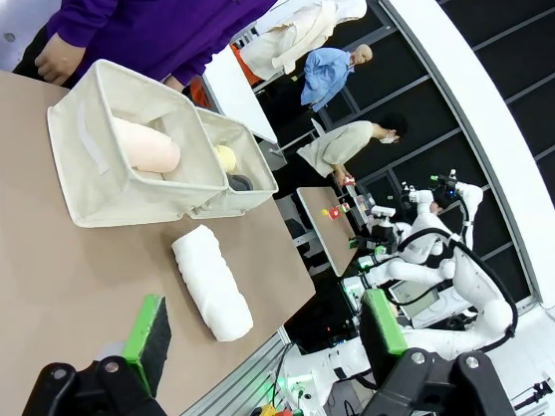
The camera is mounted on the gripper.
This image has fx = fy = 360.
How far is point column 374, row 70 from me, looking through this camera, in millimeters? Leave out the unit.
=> 4264
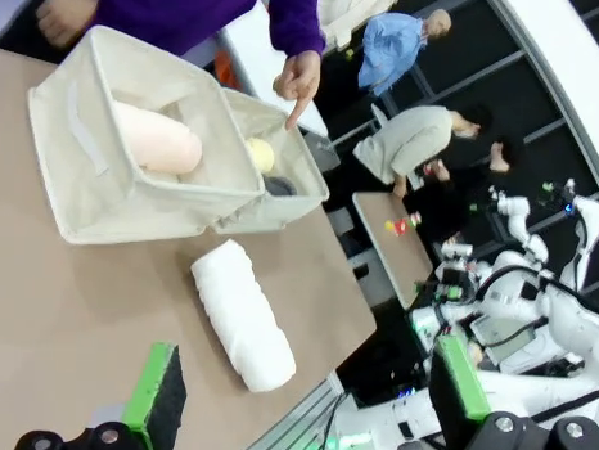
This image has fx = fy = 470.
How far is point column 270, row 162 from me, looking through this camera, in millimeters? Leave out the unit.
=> 956
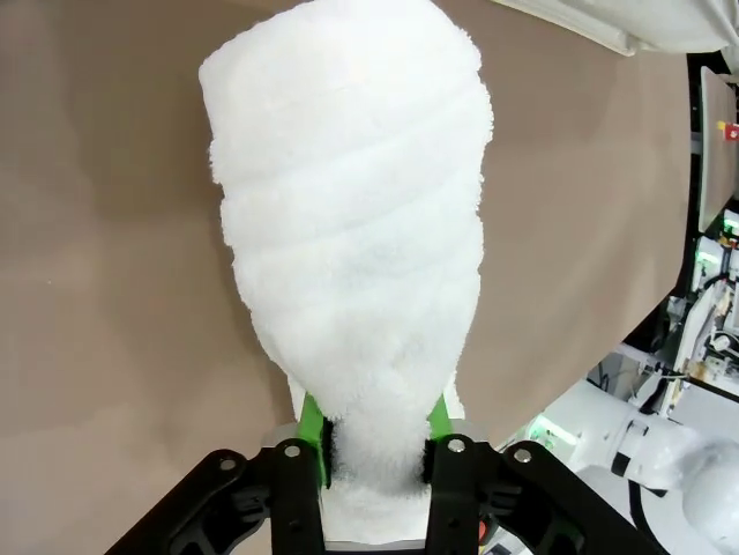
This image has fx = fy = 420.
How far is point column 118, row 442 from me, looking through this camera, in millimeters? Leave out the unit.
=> 141
